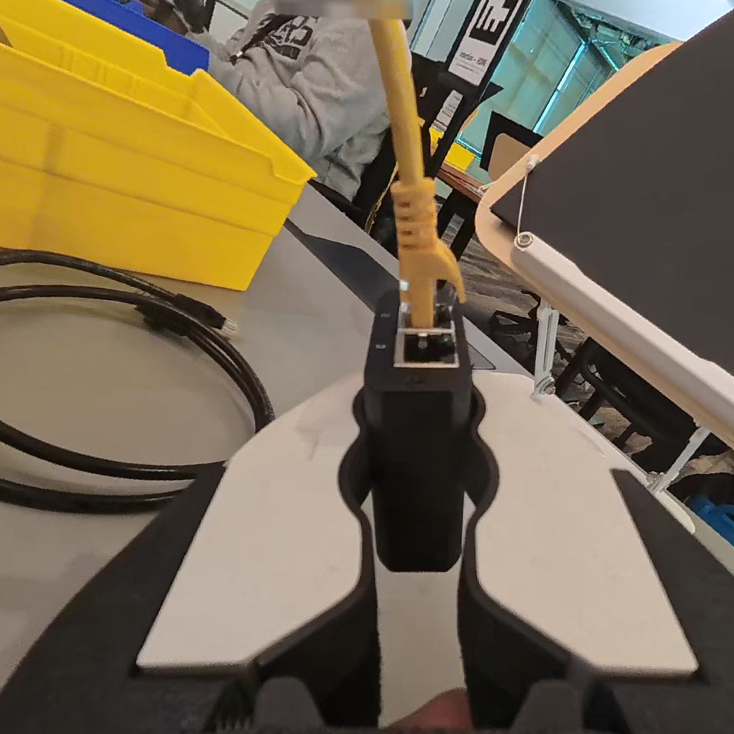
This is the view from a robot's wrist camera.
[request] What's the 3D distance the spot at [513, 290] to the switch located at [417, 441]?
[reply] 4928 mm
[request] Relative to the switch located at [417, 441], how far back does the spot at [205, 327] sit?
[reply] 202 mm
[request] Do you think the spot at [247, 435] or the spot at [257, 643] is closer to the camera?
[reply] the spot at [257, 643]
[request] What is the direct line distance between the spot at [247, 435] and the spot at [257, 643]?
[reply] 211 mm
[request] Camera distance of the spot at [513, 290]?
[reply] 4777 mm
[request] Looking at this photo, what's the depth of the spot at [707, 90]?
[reply] 376 mm
